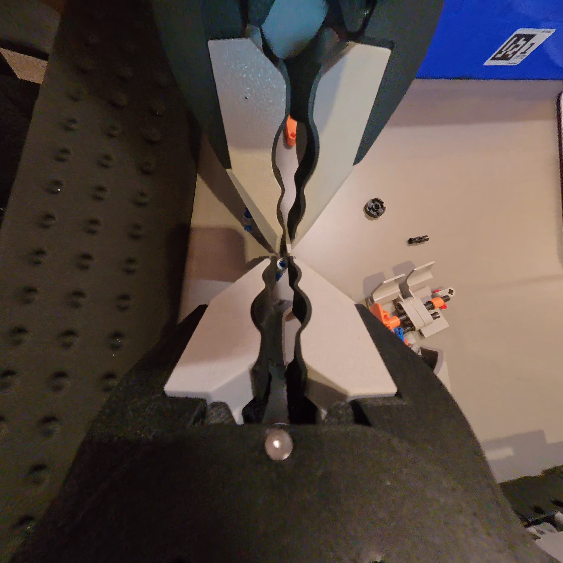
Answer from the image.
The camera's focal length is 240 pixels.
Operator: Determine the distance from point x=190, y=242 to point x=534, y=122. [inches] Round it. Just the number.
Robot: 14
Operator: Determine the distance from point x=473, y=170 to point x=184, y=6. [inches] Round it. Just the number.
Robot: 10
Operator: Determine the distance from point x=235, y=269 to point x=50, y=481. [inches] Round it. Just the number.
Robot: 6
